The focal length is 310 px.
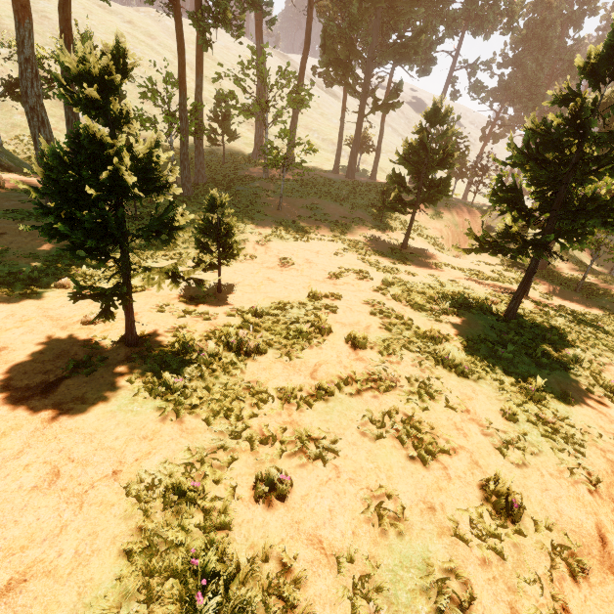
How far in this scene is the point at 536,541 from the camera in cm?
496

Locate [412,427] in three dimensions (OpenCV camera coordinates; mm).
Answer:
(2196, 2525, 6511)

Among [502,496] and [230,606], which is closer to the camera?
[230,606]

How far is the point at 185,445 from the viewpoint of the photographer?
17.6 ft

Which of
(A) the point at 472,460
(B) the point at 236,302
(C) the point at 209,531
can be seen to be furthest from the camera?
(B) the point at 236,302

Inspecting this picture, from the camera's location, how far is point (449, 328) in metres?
10.9

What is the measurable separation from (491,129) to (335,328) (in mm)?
48772

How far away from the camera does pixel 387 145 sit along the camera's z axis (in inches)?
2412

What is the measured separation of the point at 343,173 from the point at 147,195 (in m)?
34.3

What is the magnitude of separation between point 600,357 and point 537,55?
47515 millimetres

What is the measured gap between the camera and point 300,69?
2902 centimetres

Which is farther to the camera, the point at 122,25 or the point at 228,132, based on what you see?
the point at 122,25

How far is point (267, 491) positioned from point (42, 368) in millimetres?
5652

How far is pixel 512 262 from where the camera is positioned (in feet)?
78.2

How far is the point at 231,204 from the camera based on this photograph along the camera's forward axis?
21.7 m

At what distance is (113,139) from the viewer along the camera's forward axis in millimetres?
6065

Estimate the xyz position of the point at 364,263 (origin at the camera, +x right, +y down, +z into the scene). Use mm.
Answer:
(3047, -2308, 16662)

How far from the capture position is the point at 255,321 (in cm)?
947

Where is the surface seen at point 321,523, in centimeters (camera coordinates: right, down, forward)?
(21, 317, 455)

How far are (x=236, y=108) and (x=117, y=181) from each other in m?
27.1

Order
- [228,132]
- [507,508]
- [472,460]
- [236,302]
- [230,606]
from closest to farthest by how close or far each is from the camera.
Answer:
1. [230,606]
2. [507,508]
3. [472,460]
4. [236,302]
5. [228,132]

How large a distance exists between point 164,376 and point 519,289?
12.1m

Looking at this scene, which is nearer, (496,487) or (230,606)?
(230,606)
